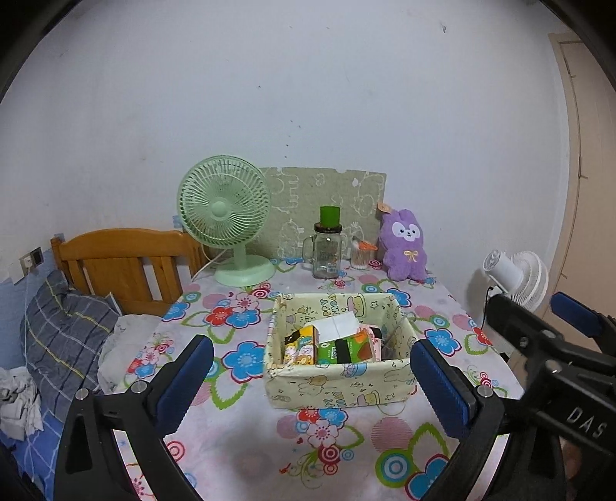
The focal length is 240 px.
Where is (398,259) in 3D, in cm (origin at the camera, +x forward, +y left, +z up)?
(61.8, -23.9, 2.8)

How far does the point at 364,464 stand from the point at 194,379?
0.816ft

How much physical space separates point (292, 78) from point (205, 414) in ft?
2.613

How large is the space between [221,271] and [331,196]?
0.382m

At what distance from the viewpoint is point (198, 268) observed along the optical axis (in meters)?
0.715

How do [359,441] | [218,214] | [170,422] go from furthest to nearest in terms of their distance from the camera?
[218,214]
[359,441]
[170,422]

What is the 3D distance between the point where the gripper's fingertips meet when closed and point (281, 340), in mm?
222

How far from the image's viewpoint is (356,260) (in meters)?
0.689

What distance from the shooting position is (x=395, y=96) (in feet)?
1.779

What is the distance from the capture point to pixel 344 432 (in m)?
0.251

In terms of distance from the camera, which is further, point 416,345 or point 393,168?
point 393,168

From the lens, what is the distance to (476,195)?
675 mm

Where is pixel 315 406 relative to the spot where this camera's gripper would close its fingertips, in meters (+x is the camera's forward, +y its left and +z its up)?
(0.145, -0.006, -0.146)

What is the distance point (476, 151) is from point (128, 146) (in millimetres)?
1214

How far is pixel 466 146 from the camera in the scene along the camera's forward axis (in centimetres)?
60.0

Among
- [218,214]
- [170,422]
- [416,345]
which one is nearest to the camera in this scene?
[170,422]

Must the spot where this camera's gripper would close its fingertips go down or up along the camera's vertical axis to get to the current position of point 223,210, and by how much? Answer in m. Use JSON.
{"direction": "up", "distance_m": 0.157}

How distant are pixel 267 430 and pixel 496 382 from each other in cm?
38.4

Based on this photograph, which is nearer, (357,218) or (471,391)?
(471,391)

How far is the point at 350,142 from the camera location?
611 mm

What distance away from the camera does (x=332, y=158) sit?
0.632 m

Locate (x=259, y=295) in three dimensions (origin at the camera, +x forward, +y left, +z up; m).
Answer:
(0.551, 0.120, -0.061)

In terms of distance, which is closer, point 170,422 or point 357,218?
point 170,422

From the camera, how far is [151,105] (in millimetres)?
502

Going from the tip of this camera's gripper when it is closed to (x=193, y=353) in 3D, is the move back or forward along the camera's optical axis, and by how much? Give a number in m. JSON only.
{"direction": "back", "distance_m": 0.041}

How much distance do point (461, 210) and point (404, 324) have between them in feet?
2.062

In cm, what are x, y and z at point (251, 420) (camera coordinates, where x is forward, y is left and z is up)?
(26.4, 7.9, -20.2)
